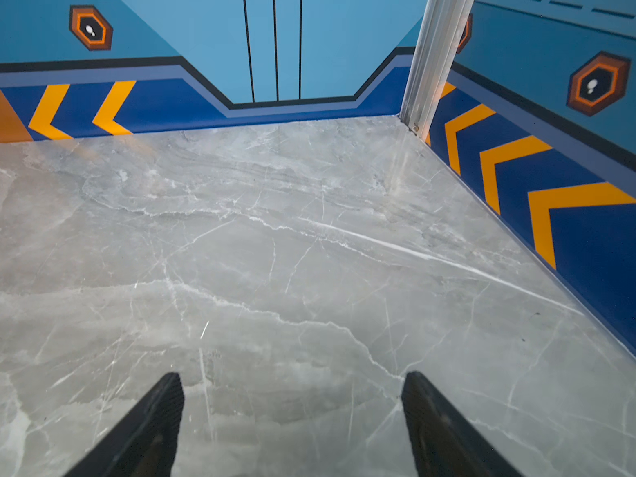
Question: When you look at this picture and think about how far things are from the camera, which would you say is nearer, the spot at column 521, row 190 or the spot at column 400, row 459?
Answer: The spot at column 400, row 459 is in front.

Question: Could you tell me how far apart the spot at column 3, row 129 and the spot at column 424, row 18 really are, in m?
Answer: It comes to 0.611 metres.

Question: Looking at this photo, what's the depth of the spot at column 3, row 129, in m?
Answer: I'd estimate 0.348 metres.

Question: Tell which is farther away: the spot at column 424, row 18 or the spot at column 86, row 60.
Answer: The spot at column 424, row 18 is the farther one.

